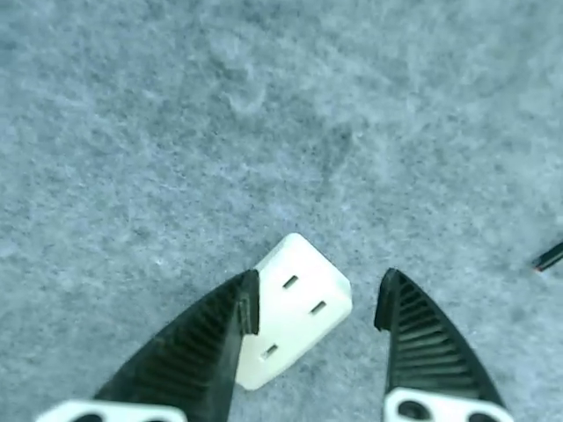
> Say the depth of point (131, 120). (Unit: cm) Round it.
13 centimetres
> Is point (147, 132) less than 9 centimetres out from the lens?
No
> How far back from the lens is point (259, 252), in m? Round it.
0.14 metres
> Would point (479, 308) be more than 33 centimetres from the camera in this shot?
No
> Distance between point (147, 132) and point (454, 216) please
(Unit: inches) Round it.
4 inches
